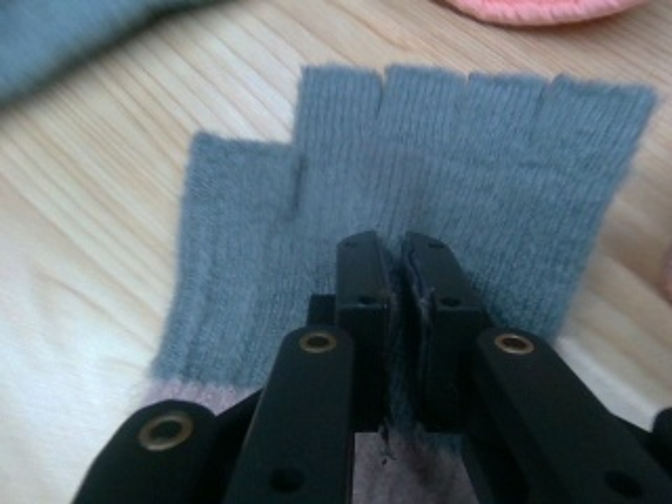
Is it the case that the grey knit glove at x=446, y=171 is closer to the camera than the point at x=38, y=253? Yep.
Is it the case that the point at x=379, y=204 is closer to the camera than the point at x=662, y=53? Yep.
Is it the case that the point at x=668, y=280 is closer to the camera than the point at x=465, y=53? Yep.
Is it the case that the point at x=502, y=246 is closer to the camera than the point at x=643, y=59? Yep.
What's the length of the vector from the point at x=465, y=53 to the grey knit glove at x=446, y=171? 2.8 in.
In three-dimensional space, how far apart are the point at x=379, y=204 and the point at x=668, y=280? 2.9 in.
